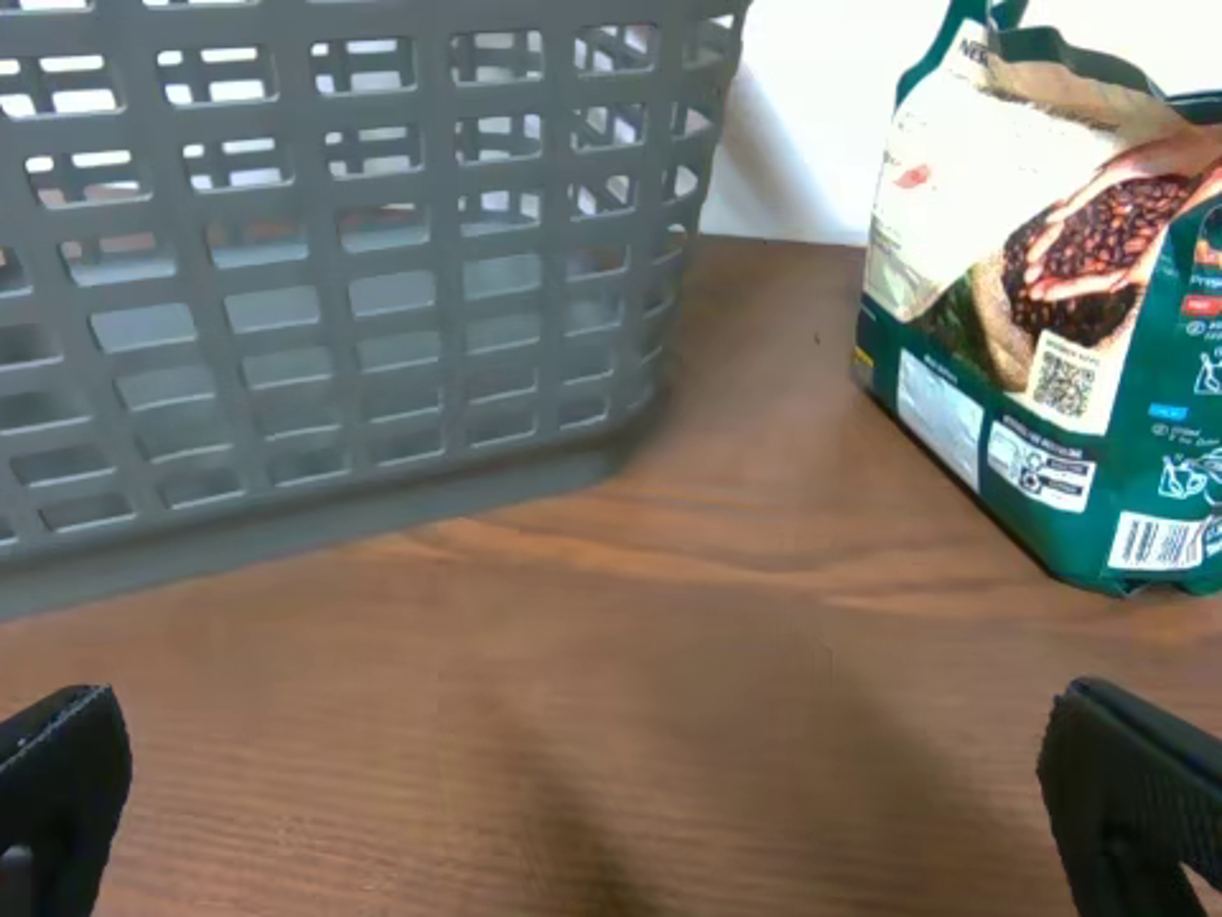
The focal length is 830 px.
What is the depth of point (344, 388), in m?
0.282
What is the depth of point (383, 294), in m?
0.267
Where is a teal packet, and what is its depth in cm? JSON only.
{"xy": [1123, 225], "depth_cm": 27.1}
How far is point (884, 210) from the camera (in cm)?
39.0
